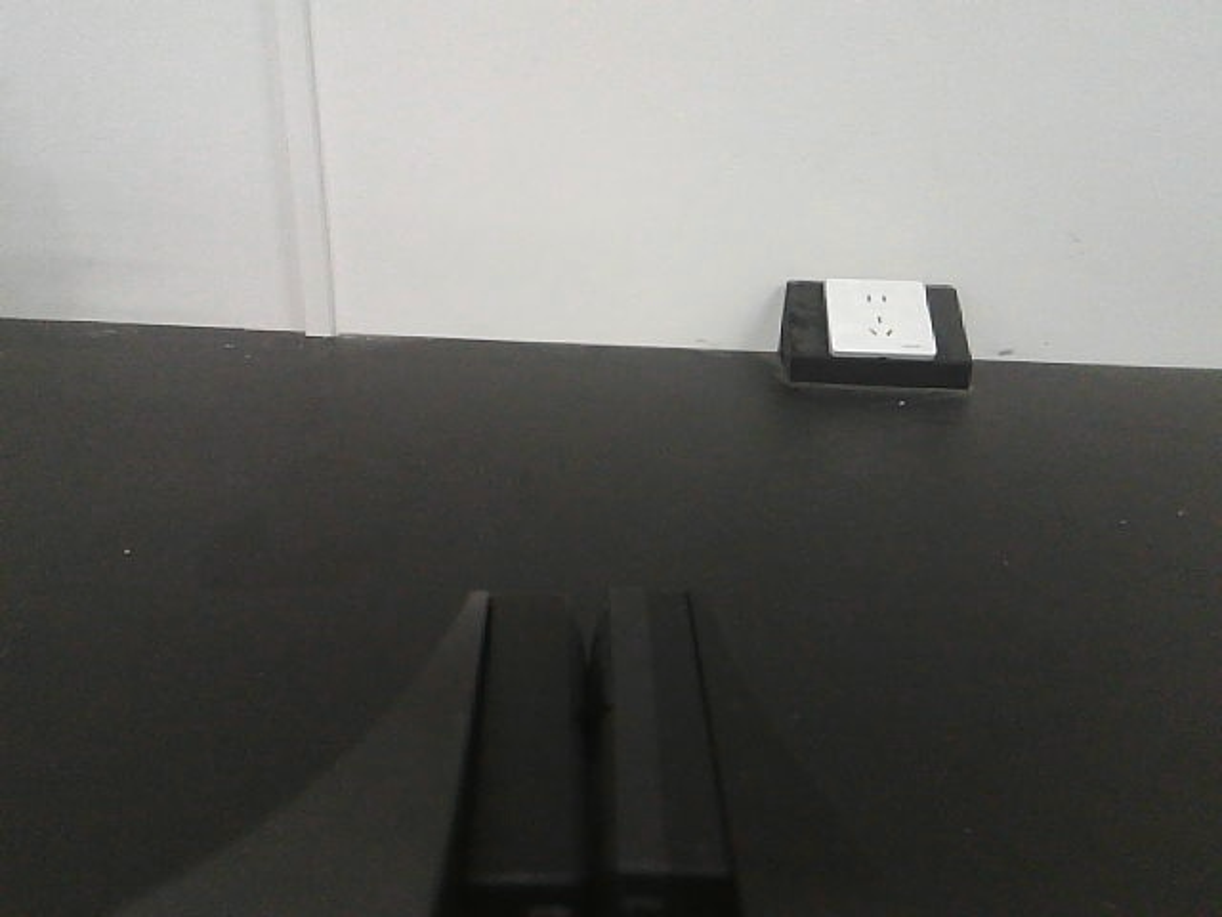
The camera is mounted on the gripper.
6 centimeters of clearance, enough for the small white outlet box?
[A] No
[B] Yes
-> A
